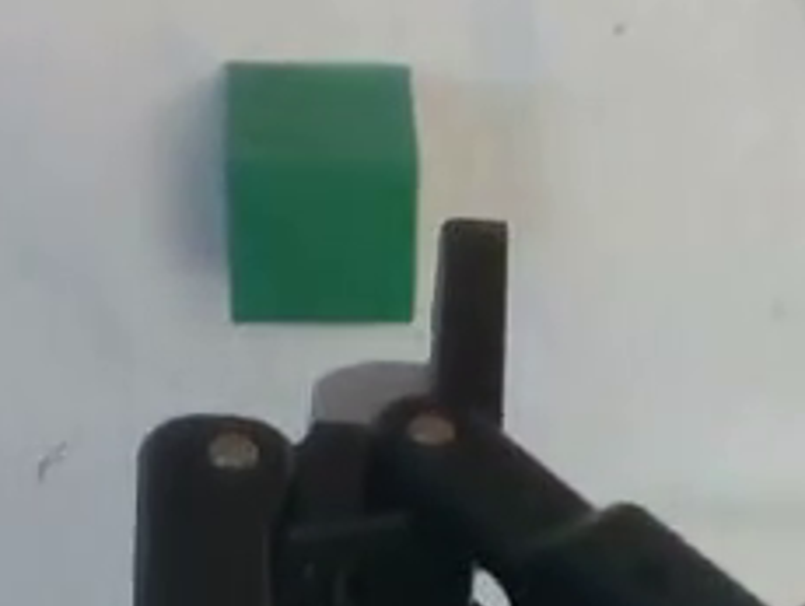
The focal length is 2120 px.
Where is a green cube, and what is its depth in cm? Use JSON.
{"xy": [323, 145], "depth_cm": 54.0}
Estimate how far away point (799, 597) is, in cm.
71.8
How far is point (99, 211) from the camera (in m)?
0.593
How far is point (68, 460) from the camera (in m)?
0.648
